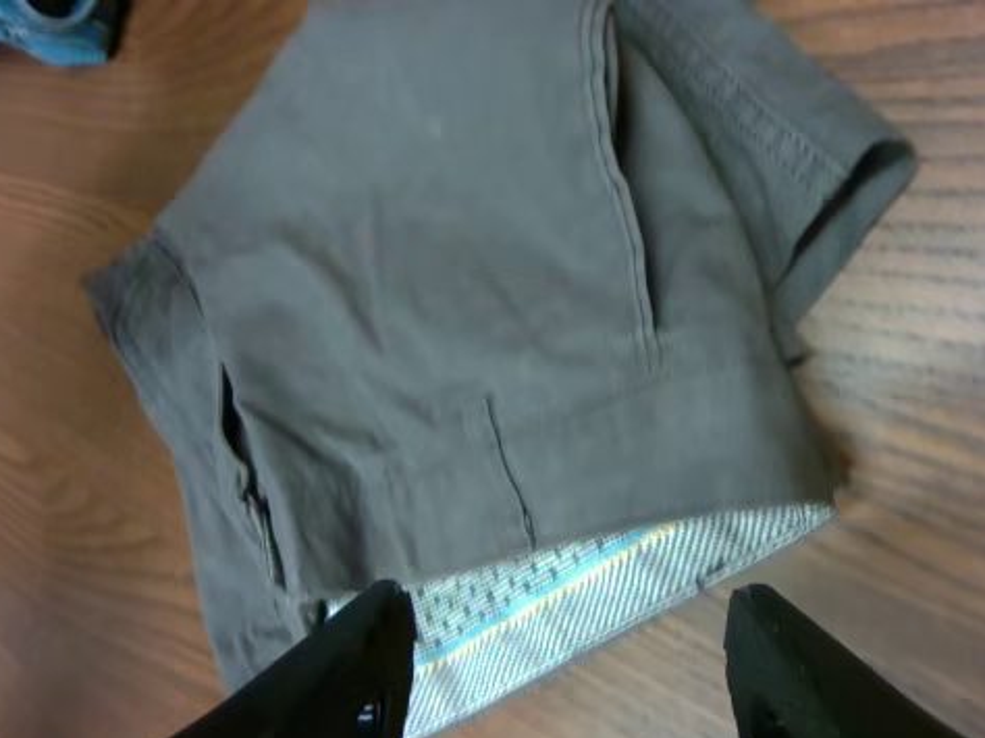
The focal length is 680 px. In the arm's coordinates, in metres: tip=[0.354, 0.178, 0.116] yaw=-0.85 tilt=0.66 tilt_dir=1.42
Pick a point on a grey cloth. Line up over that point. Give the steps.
Grey cloth: at (557, 290)
Going straight down, the gripper lands at: (730, 520)
Error right in the picture ≈ -0.053 m
Error up in the picture ≈ 0.067 m
Picture right, in the arm's axes = (cos(yaw), sin(yaw)) = (cos(-0.85), sin(-0.85)) = (0.660, -0.751)
Picture up, in the arm's axes = (-sin(yaw), cos(yaw)) = (0.751, 0.660)
Move = error right * picture right + error up * picture up = -0.053 * (0.660, -0.751) + 0.067 * (0.751, 0.660) = (0.015, 0.084) m
Target = tip + move = (0.354, 0.178) + (0.015, 0.084) = (0.369, 0.262) m
Distance to move = sqrt(0.015^2 + 0.084^2) = 0.085 m
Lined up already (within 0.02 m)? 0.085 >= 0.02, so no
